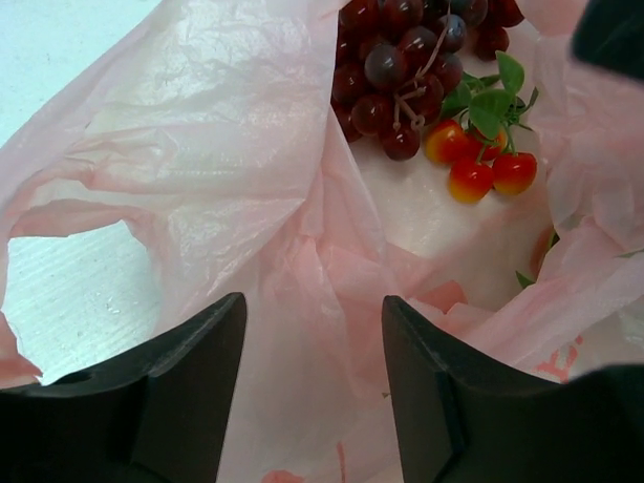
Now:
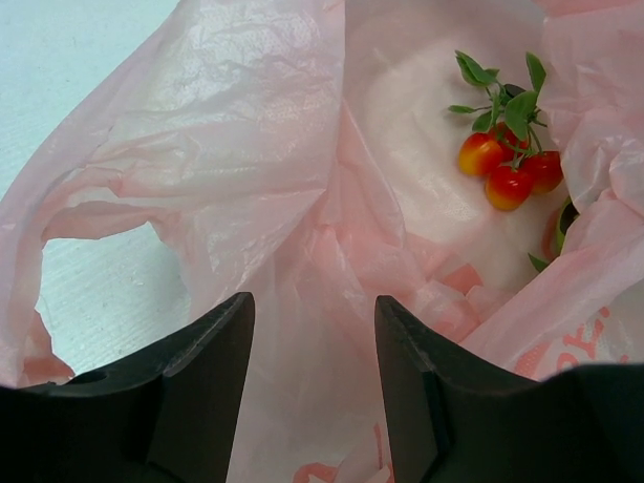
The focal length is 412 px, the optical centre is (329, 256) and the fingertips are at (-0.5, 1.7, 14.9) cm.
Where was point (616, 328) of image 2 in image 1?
[589, 355]
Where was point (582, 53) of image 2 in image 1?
[572, 74]
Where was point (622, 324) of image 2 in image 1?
[595, 352]
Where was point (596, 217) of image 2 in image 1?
[573, 244]
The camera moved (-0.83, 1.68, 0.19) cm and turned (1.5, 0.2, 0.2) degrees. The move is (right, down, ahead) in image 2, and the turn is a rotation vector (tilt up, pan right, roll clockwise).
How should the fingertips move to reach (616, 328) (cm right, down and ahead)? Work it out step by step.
Match in image 1: (589, 355)
Lens distortion: small
With the camera's turn undone = (589, 355) rotated by (-1.5, -0.2, -0.2) degrees = (589, 365)
Shift in y = 365 - 328 = 37 px
Pixels from centre = 365 - 256 = 109 px
Depth = (focal length * move down - pixels from centre * move ahead) / shift = (412 * 1.68 - 109 * 0.19) / 37 = (692.16 - 20.71) / 37 = 671.45 / 37 = 18.1 cm
Right of the camera: about 12.8 cm
Down from the camera: about 3.2 cm
From the fingertips = (right, down, depth) - fingertips = (12.8, 3.2, 18.1) - (-0.5, 1.7, 14.9) = (13.3, 1.5, 3.2) cm
Is that point where the fingertips would close? no
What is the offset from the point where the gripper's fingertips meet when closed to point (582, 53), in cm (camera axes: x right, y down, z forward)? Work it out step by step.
Match in image 1: (572, 74)
Lens distortion: small
With the camera's turn undone = (572, 74) rotated by (-1.5, -0.2, -0.2) degrees = (567, 86)
Shift in y = 86 - 53 = 33 px
Pixels from centre = 86 - 256 = -170 px
Depth = (focal length * move down - pixels from centre * move ahead) / shift = (412 * 1.68 - (-170) * 0.19) / 33 = (692.16 - (-32.3)) / 33 = 724.46 / 33 = 22.0 cm
Right of the camera: about 13.8 cm
Down from the camera: about -11.1 cm
From the fingertips = (right, down, depth) - fingertips = (13.8, -11.1, 22.0) - (-0.5, 1.7, 14.9) = (14.3, -12.8, 7.1) cm
Is that point where the fingertips would close? no
